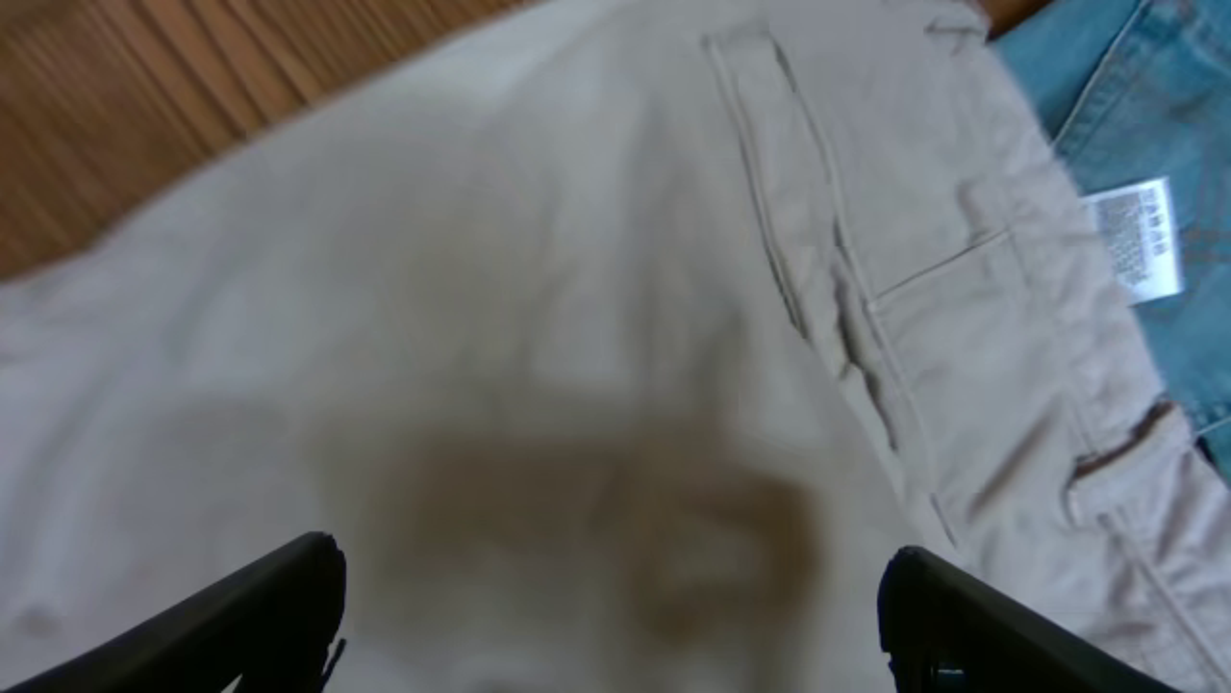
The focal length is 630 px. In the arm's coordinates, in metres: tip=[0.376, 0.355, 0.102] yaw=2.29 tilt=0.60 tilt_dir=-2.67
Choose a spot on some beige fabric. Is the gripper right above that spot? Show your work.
Beige fabric: pixel (635, 324)
Going straight down, the gripper lands at: (581, 527)
Offset right in the image ~ 0.011 m
Offset up in the image ~ 0.045 m
Image right, in the arm's axes = (cos(yaw), sin(yaw)) = (cos(2.29), sin(2.29)) = (-0.659, 0.752)
Image up, in the arm's axes = (-sin(yaw), cos(yaw)) = (-0.752, -0.659)
Move = offset right * image right + offset up * image up = 0.011 * (-0.659, 0.752) + 0.045 * (-0.752, -0.659) = (-0.041, -0.021) m
Goal = tip + move = (0.376, 0.355) + (-0.041, -0.021) = (0.335, 0.334) m
Distance to move = sqrt((-0.041)**2 + (-0.021)**2) = 0.046 m
Lined up (within 0.02 m)? 0.046 >= 0.02, so no
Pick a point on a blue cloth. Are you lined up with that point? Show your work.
Blue cloth: pixel (1118, 60)
Going straight down, the gripper lands at: (581, 527)
Offset right in the image ~ 0.188 m
Offset up in the image ~ 0.149 m
Image right, in the arm's axes = (cos(yaw), sin(yaw)) = (cos(2.29), sin(2.29)) = (-0.659, 0.752)
Image up, in the arm's axes = (-sin(yaw), cos(yaw)) = (-0.752, -0.659)
Move = offset right * image right + offset up * image up = 0.188 * (-0.659, 0.752) + 0.149 * (-0.752, -0.659) = (-0.236, 0.043) m
Goal = tip + move = (0.376, 0.355) + (-0.236, 0.043) = (0.140, 0.398) m
Distance to move = sqrt((-0.236)**2 + 0.043**2) = 0.240 m
Lined up (within 0.02 m)? 0.240 >= 0.02, so no
